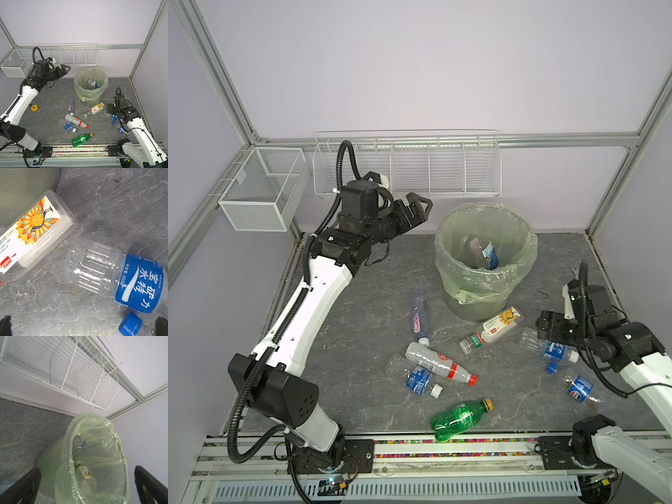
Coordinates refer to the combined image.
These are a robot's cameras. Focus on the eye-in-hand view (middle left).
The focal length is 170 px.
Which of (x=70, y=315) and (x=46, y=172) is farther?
(x=70, y=315)

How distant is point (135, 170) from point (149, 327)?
228 mm

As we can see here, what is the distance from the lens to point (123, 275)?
0.666 ft

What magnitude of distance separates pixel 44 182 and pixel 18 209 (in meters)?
0.056

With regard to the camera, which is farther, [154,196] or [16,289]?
[16,289]

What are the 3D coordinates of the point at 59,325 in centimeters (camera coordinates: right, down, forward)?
(-3.9, 10.9, 28.1)

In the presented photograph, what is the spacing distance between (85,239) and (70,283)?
8.2cm

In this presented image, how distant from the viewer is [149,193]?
0.259 metres

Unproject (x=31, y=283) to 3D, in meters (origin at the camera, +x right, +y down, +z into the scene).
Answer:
(-0.090, 0.048, 0.293)

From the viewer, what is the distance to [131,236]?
26.3 centimetres

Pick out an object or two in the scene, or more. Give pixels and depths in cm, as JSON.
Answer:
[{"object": "blue-capped bottle", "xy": [130, 325], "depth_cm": 22.5}, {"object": "white-capped bottle", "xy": [127, 279], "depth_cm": 20.1}, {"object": "peacock-label bottle", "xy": [28, 241], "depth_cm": 22.5}]

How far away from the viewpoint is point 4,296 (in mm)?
302

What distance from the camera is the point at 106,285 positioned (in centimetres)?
20.8

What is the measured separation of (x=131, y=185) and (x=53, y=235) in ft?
0.492

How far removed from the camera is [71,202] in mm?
282

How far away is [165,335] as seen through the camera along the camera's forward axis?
0.088 m

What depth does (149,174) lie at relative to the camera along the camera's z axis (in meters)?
0.259

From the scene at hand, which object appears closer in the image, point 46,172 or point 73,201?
point 46,172
